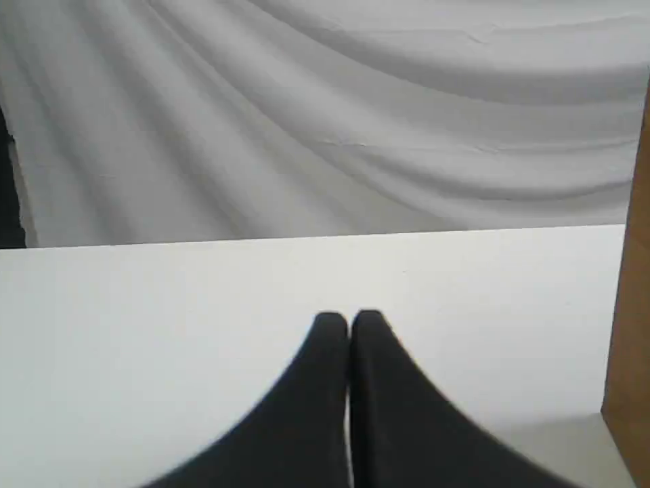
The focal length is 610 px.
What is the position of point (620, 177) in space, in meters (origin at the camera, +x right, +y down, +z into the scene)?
(0.630, -0.142, 1.286)

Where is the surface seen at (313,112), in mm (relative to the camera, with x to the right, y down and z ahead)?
(-24, -283, 1298)

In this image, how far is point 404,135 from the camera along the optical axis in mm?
1294

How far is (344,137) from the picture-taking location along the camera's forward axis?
1314 mm

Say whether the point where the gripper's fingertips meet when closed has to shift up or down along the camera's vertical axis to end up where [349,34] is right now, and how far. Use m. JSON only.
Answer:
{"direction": "up", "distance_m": 0.445}

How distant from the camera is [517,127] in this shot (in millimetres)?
1250

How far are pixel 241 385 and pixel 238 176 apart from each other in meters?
0.949

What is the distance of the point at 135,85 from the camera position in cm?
133.8

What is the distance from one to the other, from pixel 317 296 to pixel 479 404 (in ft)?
0.674

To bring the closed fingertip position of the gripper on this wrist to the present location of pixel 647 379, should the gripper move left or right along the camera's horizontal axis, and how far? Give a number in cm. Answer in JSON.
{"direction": "right", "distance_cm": 18.0}

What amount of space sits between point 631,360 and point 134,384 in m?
0.361

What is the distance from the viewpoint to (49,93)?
138.5 cm

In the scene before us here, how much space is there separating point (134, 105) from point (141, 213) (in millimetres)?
260

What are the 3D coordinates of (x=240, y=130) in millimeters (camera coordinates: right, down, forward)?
(-186, -251, 1342)

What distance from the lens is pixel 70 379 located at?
1.673ft

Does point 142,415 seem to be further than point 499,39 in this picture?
No

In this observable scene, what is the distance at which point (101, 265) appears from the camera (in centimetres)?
70.4

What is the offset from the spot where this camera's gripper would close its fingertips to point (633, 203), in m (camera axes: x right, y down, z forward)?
(0.171, -0.045, 0.221)

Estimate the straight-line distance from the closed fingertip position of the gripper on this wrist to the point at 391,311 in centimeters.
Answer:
44.8

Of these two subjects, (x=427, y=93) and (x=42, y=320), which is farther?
(x=427, y=93)

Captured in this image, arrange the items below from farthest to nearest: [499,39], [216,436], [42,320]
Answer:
1. [499,39]
2. [42,320]
3. [216,436]

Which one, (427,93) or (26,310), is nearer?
(26,310)

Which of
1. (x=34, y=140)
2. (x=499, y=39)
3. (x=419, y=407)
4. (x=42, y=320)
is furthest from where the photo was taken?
(x=34, y=140)

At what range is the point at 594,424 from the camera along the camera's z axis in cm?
41.6

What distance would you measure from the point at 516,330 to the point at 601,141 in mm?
877

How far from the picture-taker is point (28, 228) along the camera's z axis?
155.2 centimetres

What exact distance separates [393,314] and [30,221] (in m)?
1.258
